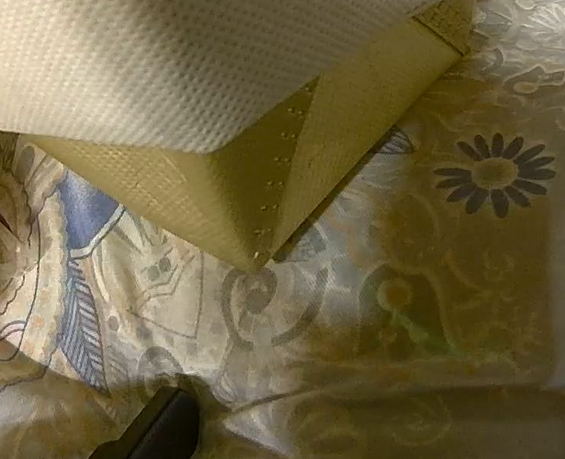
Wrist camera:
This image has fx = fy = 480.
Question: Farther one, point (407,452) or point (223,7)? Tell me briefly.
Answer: Point (407,452), by depth.

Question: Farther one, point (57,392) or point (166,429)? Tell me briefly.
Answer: Point (57,392), by depth.

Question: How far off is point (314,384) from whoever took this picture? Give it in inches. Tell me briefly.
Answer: It's roughly 3.9 in from the lens.

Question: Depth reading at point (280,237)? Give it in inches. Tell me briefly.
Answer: Roughly 4.1 in from the viewpoint.

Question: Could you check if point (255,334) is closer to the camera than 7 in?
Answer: Yes.

